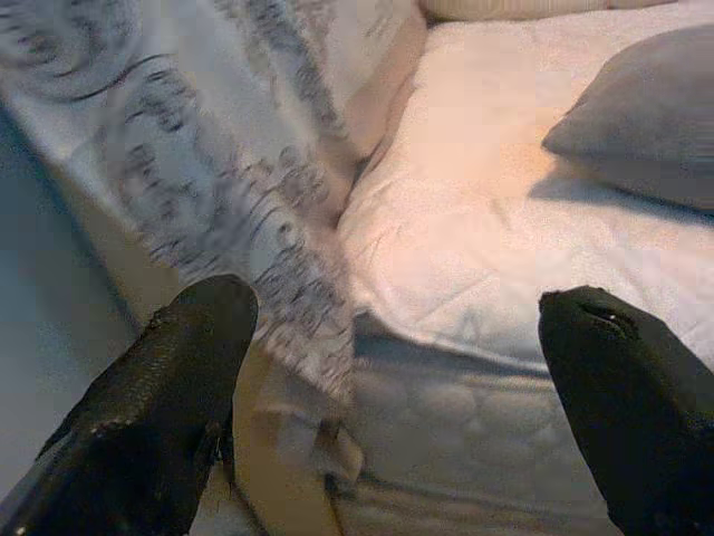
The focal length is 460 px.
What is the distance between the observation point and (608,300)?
8.5 cm

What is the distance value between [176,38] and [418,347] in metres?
0.317

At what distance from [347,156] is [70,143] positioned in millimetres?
352

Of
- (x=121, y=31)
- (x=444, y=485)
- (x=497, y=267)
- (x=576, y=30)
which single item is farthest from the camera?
(x=576, y=30)

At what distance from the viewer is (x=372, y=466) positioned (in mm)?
559

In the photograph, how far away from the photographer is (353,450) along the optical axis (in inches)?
21.17

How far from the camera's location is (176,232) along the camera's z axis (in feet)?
0.936

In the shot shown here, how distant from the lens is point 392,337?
43.5 cm

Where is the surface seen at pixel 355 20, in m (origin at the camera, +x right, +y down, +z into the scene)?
(-0.006, -0.351, 0.626)

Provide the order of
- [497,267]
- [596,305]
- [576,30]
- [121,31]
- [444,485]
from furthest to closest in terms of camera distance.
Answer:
1. [576,30]
2. [444,485]
3. [497,267]
4. [121,31]
5. [596,305]

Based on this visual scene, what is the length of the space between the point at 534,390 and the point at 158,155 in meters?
0.377

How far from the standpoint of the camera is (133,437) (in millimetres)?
59

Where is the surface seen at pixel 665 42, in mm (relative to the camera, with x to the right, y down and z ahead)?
(318, -241, 469)

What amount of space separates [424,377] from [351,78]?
39.8 centimetres

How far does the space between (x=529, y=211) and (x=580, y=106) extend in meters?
0.119

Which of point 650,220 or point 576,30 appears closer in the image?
point 650,220

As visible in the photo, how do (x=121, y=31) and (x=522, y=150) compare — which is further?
(x=522, y=150)

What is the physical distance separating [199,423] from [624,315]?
0.240 ft

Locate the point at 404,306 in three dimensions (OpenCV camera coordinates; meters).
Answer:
(0.042, 0.031, 0.427)

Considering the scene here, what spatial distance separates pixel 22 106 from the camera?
0.759ft

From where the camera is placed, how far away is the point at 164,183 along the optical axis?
0.277 m

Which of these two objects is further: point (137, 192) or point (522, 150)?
point (522, 150)

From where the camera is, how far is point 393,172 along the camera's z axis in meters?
0.603
